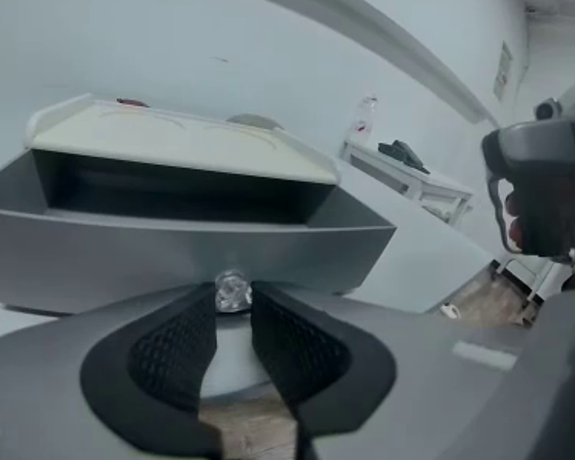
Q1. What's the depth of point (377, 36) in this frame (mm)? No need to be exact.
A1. 953 millimetres.

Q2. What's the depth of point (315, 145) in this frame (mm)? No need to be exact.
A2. 1206 millimetres.

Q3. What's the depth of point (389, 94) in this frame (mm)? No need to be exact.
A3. 1204 millimetres.

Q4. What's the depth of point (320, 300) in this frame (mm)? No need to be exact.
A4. 100 millimetres.

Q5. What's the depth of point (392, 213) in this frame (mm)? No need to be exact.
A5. 394 millimetres.

